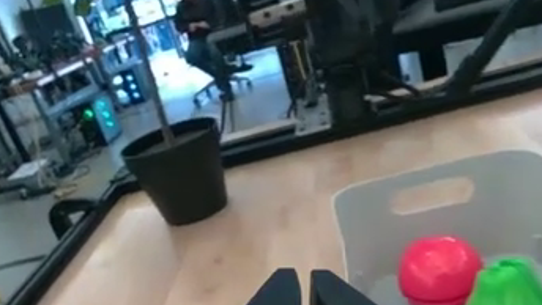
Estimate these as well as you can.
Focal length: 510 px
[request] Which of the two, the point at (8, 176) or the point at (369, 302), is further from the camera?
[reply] point at (8, 176)
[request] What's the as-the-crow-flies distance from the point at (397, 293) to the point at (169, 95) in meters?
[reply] 4.324
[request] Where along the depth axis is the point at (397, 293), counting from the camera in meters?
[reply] 0.360
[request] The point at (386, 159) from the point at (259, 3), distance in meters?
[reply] 0.245
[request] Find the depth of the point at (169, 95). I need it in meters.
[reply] 4.529
